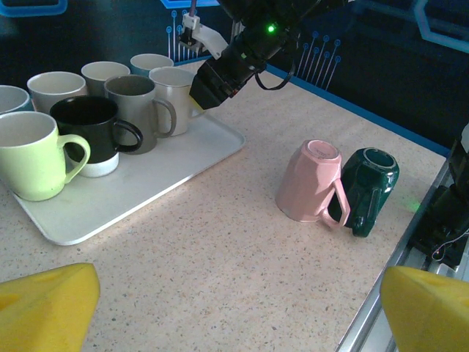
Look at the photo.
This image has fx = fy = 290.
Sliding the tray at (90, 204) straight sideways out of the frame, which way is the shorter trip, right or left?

left

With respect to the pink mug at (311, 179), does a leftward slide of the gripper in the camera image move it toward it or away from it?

away from it

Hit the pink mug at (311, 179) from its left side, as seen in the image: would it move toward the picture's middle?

no

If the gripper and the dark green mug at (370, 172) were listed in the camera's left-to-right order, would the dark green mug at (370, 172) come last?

yes

